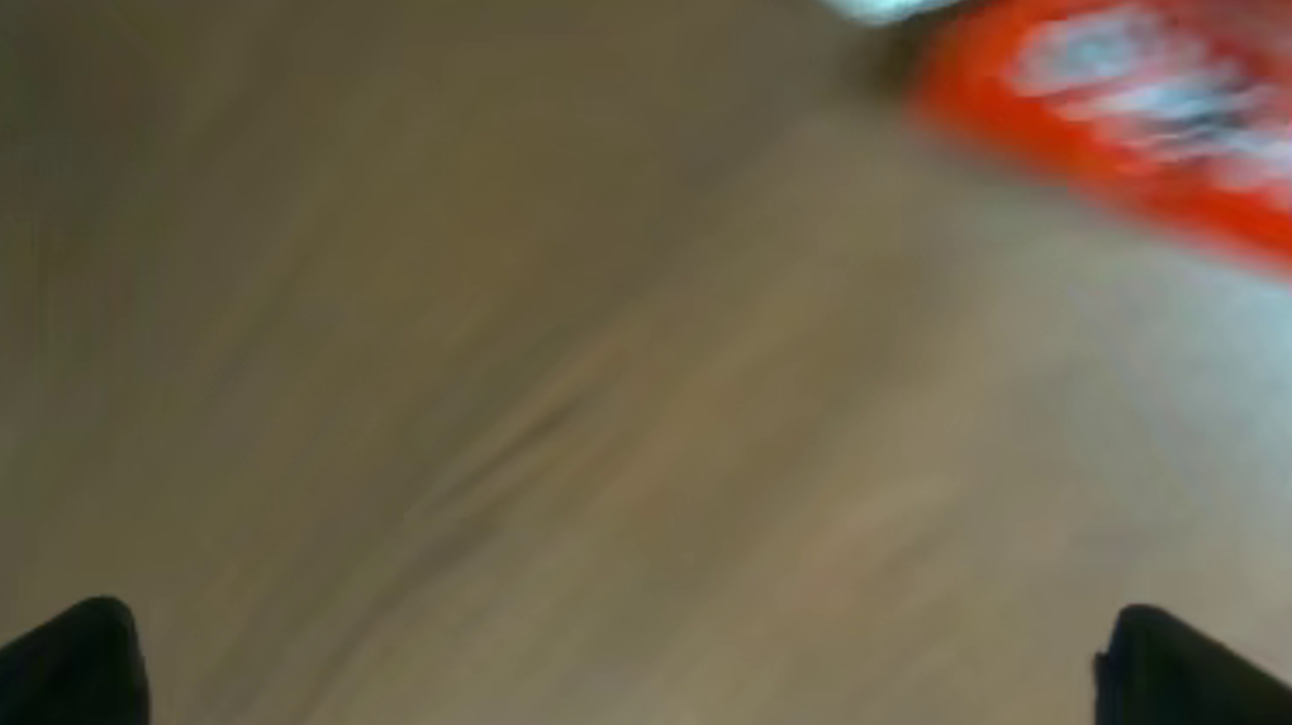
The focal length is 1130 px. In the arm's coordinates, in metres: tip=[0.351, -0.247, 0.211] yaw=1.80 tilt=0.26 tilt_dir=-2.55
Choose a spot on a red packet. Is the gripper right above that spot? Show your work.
Red packet: at (1197, 63)
Going straight down, the gripper lands at: (694, 231)
Gap right in the picture ≈ 0.117 m
Gap up in the picture ≈ 0.047 m
Picture right, in the arm's axes = (cos(yaw), sin(yaw)) = (cos(1.80), sin(1.80)) = (-0.227, 0.974)
Picture up, in the arm's axes = (-sin(yaw), cos(yaw)) = (-0.974, -0.227)
Move = gap right * picture right + gap up * picture up = 0.117 * (-0.227, 0.974) + 0.047 * (-0.974, -0.227) = (-0.072, 0.103) m
Goal = tip + move = (0.351, -0.247) + (-0.072, 0.103) = (0.279, -0.144) m
Distance to move = sqrt((-0.072)^2 + 0.103^2) = 0.126 m
Lined up (within 0.02 m)? 0.126 >= 0.02, so no
